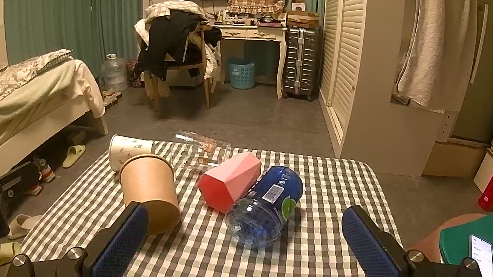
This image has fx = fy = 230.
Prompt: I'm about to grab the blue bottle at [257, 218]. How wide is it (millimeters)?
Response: 62 mm

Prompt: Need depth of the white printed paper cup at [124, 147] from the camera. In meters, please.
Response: 0.386 m

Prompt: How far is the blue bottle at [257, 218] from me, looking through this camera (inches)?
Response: 10.4 in

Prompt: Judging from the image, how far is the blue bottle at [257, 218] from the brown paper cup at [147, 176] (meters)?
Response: 0.156 m

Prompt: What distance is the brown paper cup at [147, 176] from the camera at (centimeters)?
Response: 29.0 cm

